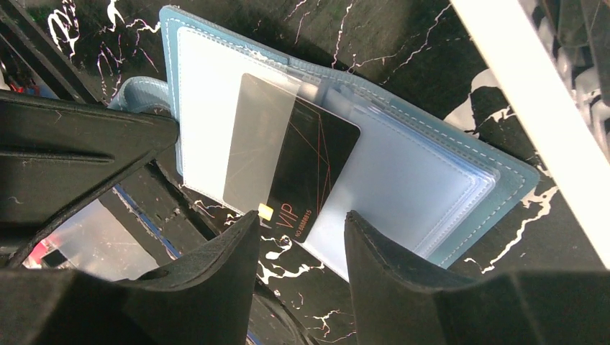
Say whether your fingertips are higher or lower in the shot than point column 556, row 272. higher
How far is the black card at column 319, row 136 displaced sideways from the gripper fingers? right: 0.8cm
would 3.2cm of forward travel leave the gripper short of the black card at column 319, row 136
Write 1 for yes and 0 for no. 0
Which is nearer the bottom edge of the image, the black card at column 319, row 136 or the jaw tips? the jaw tips
